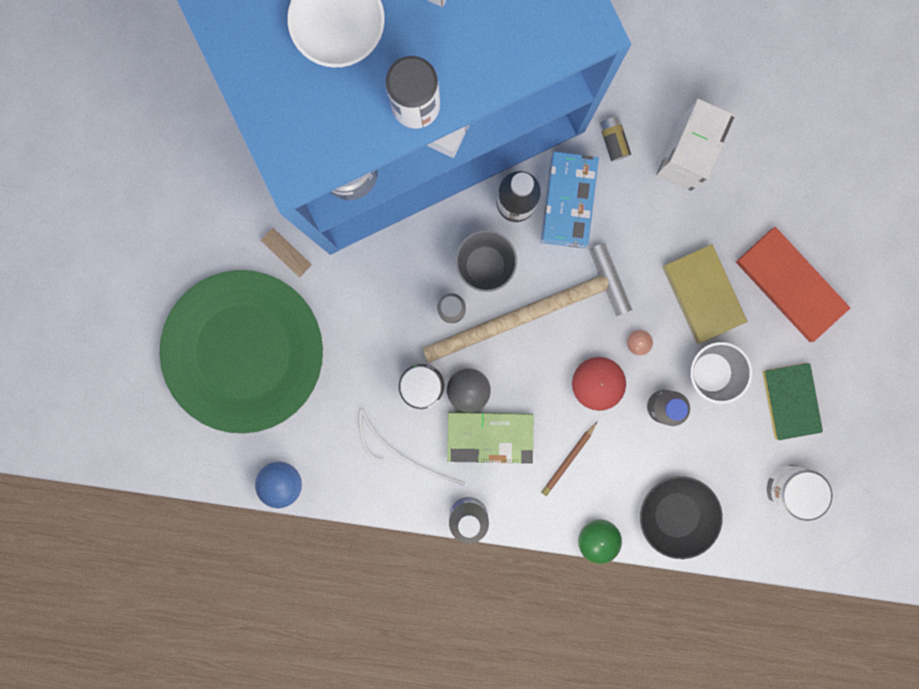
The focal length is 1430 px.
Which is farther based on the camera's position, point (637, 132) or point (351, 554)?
point (351, 554)

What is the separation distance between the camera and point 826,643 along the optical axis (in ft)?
9.807

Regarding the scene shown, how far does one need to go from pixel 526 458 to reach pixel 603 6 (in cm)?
78.0

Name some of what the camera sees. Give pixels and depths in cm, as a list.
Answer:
- block (285, 252): 216.2 cm
- bowl (681, 518): 216.7 cm

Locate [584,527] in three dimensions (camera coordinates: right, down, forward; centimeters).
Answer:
(18.6, 27.1, 213.0)

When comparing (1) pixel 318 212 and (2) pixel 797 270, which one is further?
(2) pixel 797 270

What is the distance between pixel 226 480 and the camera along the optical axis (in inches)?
85.54

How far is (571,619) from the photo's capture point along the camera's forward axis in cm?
299.1

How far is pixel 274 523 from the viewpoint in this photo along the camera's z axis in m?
2.994

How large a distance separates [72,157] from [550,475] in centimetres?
87.3

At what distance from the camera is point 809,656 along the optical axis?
2.989 meters

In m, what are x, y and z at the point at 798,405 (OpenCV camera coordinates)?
(0.508, 0.092, 2.148)

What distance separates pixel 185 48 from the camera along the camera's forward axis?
2.181 meters

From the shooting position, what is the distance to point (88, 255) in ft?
7.144

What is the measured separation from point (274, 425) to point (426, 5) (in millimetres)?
797

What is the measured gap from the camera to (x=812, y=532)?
217.0 cm

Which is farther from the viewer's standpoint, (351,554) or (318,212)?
(351,554)

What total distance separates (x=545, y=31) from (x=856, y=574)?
1.042 m
